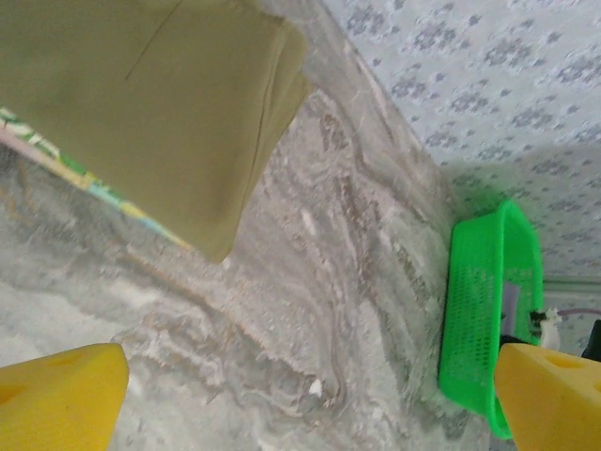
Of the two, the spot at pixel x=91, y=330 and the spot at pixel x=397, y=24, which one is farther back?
the spot at pixel x=397, y=24
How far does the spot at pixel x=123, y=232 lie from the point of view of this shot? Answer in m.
roughly 0.26 m
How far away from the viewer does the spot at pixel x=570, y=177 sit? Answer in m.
roughly 0.58 m
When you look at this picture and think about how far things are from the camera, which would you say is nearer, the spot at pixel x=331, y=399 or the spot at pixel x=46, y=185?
the spot at pixel x=46, y=185
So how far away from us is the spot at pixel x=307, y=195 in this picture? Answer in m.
roughly 0.41 m
